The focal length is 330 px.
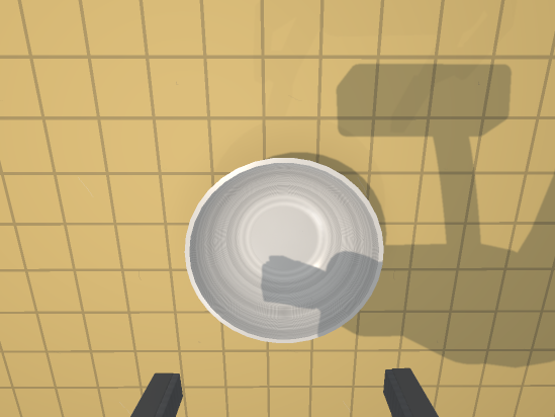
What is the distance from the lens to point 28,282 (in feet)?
0.874

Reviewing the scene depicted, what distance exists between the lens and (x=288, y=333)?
9.13 inches

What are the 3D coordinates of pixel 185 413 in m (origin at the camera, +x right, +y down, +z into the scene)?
(-0.086, 0.192, 0.296)

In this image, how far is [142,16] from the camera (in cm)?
22.1

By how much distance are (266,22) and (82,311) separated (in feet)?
0.864

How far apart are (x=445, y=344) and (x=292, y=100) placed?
240 mm

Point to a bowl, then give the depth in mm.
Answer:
(284, 250), 253 mm

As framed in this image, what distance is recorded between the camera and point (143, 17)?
0.724 feet

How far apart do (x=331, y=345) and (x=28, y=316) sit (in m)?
0.257

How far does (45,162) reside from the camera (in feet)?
0.798

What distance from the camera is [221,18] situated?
0.722 feet

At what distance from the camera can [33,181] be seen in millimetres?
247

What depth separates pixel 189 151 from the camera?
0.788 ft

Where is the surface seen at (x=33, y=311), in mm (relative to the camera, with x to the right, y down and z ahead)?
(-203, 87, 272)
